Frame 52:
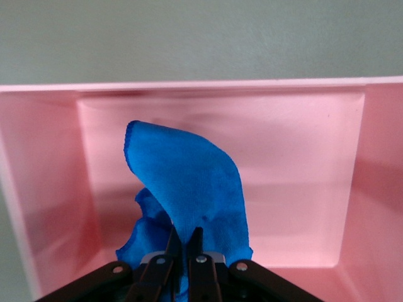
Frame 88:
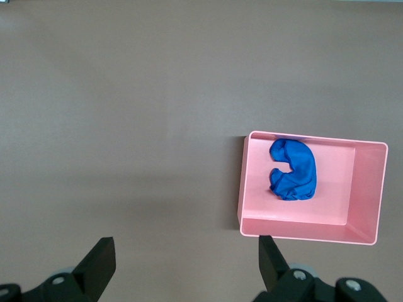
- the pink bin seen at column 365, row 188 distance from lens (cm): 60.8
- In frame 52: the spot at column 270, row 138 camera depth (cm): 26.4
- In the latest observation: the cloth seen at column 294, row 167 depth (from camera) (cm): 62.7
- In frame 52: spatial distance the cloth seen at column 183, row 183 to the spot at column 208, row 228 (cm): 3.4
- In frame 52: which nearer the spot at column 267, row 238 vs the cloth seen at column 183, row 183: cloth seen at column 183, row 183
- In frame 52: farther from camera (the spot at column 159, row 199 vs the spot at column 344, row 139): spot at column 344, row 139
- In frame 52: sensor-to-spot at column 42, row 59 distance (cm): 25.0
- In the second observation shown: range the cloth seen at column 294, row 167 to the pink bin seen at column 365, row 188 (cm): 18.2
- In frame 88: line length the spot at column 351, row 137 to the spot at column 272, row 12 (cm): 38.8
